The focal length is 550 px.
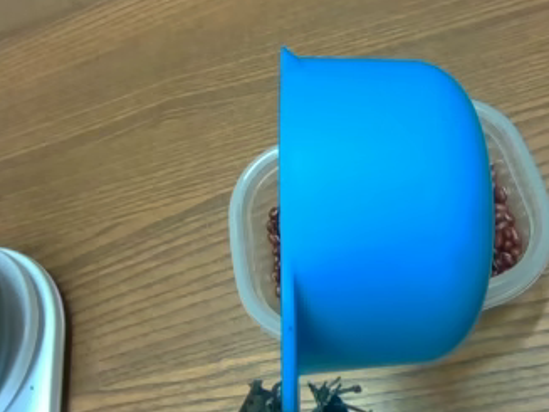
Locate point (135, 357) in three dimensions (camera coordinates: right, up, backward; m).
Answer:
(-0.090, -0.099, -0.359)

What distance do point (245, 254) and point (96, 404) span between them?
156mm

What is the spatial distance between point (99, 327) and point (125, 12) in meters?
0.303

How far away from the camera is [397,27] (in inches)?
16.51

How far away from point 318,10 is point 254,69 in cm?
7.4

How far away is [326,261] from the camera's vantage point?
0.081m

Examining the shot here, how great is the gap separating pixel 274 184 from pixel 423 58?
0.165 metres

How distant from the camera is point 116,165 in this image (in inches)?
17.33

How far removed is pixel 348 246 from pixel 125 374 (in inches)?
12.31

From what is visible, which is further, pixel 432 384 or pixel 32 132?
pixel 32 132

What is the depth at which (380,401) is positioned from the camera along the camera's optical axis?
30.0cm

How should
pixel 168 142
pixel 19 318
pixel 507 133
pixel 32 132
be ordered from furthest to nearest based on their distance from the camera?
1. pixel 32 132
2. pixel 168 142
3. pixel 19 318
4. pixel 507 133

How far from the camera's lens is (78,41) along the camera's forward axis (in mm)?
526

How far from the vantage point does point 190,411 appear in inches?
13.07

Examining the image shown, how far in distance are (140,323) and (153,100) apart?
19.0 centimetres

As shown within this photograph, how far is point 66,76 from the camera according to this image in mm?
508

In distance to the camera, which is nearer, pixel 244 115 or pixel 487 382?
pixel 487 382

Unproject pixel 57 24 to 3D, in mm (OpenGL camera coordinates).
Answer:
(-209, 176, -546)

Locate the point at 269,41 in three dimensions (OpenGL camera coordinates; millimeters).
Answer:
(-3, 135, -453)

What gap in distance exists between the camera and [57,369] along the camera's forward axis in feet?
1.167

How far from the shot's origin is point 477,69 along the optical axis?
380 millimetres

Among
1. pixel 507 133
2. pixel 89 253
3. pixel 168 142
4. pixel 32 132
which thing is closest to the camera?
pixel 507 133

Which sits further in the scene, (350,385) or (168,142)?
(168,142)
